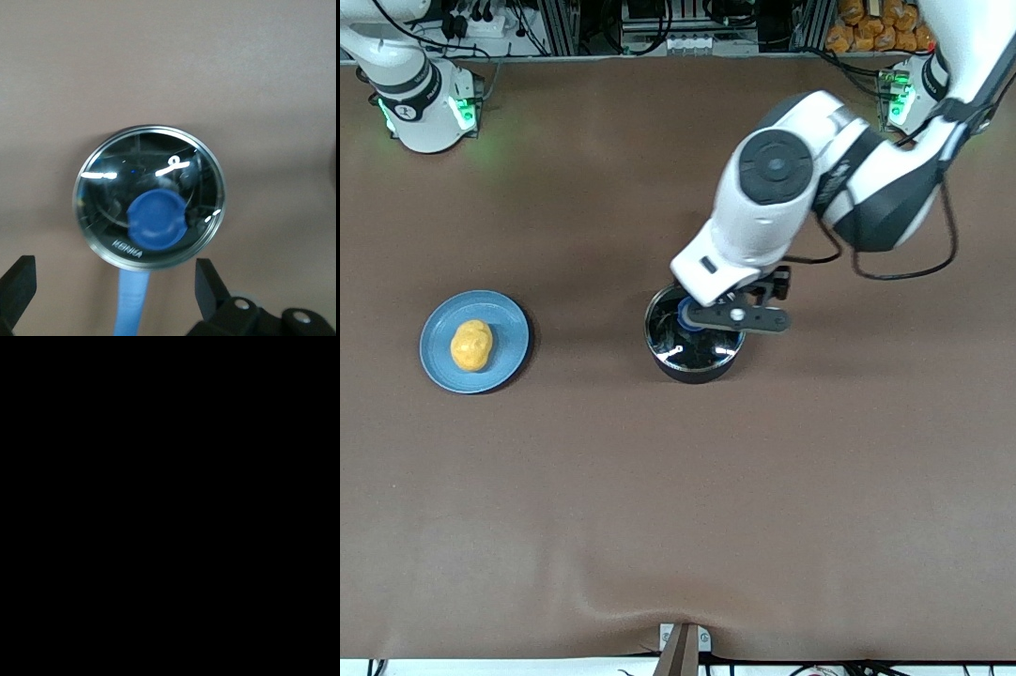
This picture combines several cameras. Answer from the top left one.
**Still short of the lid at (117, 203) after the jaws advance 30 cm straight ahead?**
No

